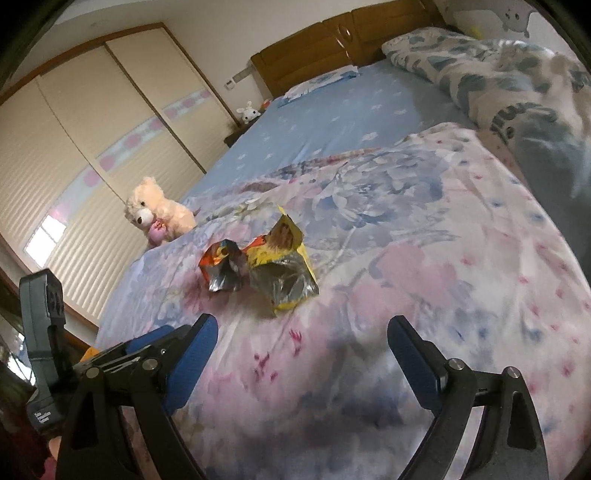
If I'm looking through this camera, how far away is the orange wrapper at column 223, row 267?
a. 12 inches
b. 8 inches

b

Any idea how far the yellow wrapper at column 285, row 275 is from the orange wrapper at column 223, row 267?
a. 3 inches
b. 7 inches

a

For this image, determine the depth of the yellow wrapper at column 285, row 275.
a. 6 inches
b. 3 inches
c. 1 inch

a

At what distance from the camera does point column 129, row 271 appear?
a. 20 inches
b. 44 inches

a

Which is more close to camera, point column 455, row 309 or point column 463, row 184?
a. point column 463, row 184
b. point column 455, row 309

b

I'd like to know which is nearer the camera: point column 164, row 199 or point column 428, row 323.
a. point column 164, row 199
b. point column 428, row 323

b

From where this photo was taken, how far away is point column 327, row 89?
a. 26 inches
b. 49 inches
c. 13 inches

b

